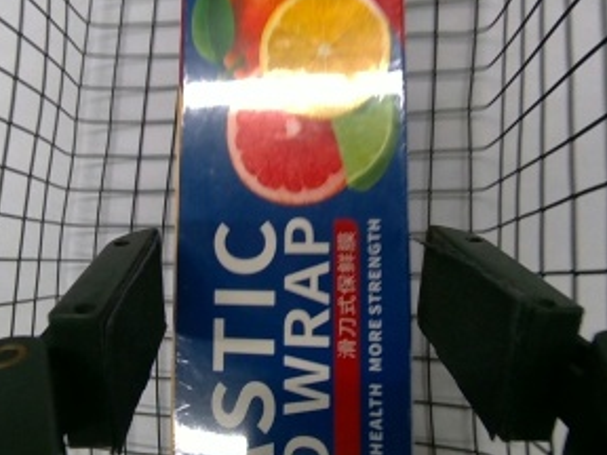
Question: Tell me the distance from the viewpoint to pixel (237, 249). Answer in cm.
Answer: 9.8 centimetres

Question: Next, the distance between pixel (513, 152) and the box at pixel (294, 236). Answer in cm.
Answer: 8.9 centimetres

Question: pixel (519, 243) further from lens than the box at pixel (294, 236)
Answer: Yes

